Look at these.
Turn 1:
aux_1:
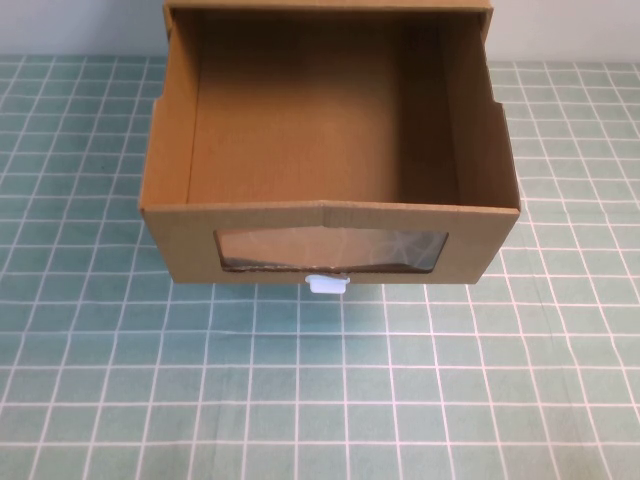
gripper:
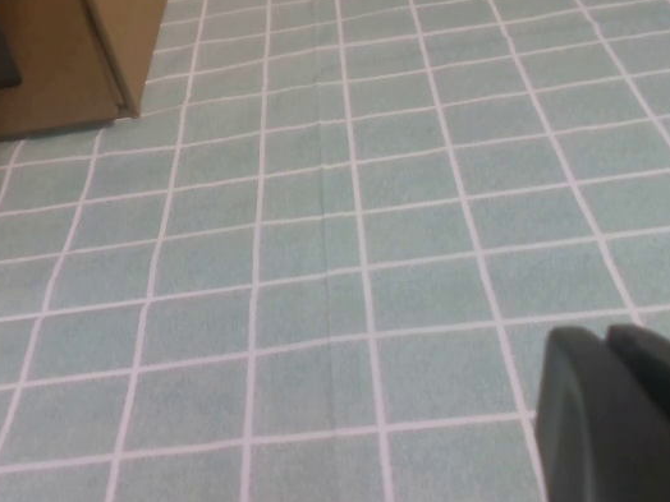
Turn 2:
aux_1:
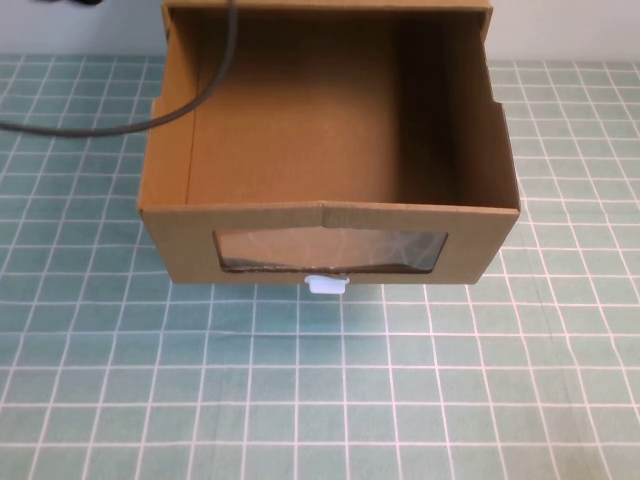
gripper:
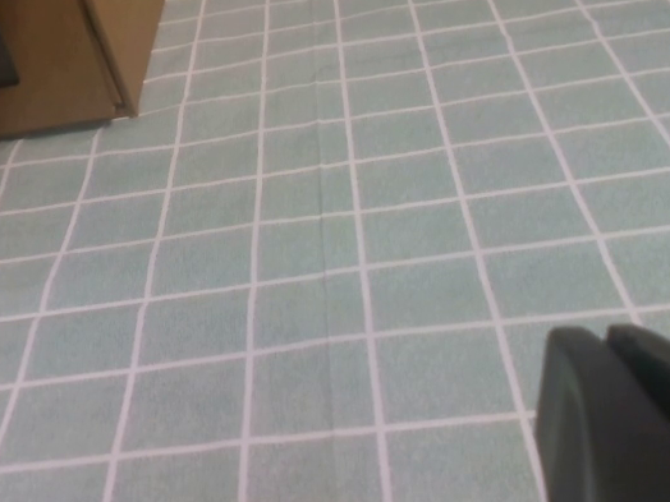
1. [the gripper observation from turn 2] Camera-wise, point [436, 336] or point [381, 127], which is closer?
point [436, 336]
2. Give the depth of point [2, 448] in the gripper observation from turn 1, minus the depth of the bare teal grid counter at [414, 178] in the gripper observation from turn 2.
-8.8 cm
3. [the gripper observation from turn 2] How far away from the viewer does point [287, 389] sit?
28.9 cm
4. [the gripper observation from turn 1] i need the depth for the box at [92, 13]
40.0 cm
